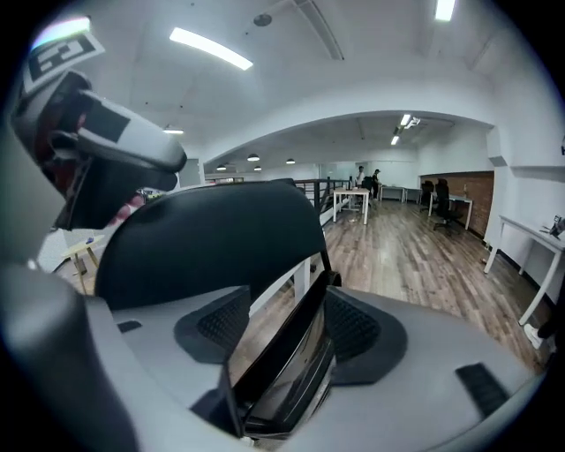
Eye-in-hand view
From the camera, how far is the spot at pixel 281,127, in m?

2.63 m

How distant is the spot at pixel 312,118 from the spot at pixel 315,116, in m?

0.08 m

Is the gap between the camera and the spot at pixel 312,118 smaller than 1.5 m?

No

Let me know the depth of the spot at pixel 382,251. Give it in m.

1.63 m

